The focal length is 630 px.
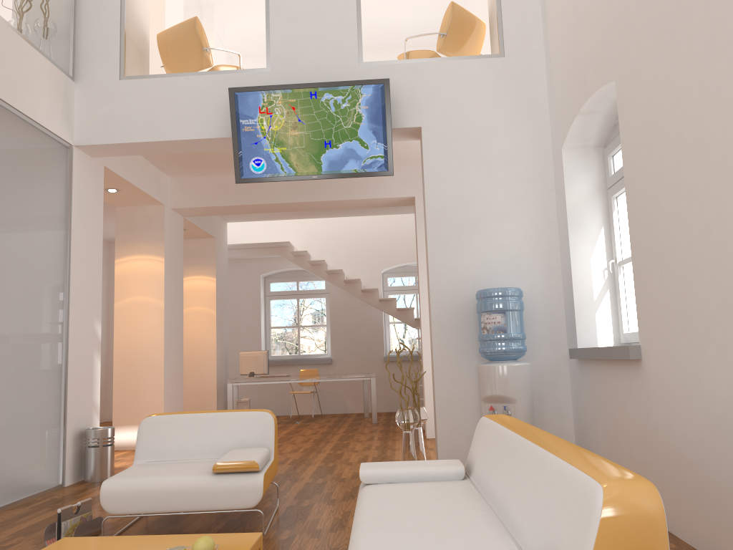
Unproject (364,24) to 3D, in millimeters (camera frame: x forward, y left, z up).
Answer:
(5786, 16, 2280)

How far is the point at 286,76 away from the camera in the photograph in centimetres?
574

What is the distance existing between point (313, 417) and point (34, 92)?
278 inches

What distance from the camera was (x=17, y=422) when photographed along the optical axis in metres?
4.77

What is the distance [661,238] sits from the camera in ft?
11.0

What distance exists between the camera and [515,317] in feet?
16.2

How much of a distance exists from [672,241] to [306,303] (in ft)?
36.9

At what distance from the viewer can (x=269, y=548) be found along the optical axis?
337cm

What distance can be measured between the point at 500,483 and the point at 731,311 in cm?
122

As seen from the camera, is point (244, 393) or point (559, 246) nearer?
point (559, 246)

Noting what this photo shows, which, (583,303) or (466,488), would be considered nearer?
(466,488)

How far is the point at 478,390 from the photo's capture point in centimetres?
529

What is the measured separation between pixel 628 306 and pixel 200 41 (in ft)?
14.4

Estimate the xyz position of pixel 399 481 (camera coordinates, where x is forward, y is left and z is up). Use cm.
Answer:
(316, -17, -103)

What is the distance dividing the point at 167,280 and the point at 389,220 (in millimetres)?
5150

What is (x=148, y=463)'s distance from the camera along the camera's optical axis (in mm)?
4101

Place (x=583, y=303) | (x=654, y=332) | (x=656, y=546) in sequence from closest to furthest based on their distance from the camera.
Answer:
1. (x=656, y=546)
2. (x=654, y=332)
3. (x=583, y=303)

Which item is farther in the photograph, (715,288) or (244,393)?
(244,393)

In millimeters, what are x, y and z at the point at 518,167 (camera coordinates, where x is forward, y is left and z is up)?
(5517, -1322, 936)

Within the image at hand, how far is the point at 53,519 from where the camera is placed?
13.8 feet

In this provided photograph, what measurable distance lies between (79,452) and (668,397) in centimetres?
481

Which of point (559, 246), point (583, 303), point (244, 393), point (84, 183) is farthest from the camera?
point (244, 393)

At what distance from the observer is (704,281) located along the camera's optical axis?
2892mm
